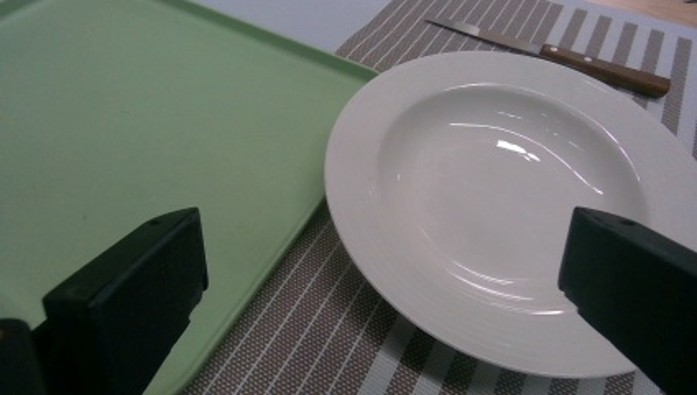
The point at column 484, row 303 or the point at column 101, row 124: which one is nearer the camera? the point at column 484, row 303
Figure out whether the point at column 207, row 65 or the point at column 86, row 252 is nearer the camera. the point at column 86, row 252
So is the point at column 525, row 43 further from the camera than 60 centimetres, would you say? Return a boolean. false
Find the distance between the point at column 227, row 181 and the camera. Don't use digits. twenty-four centimetres
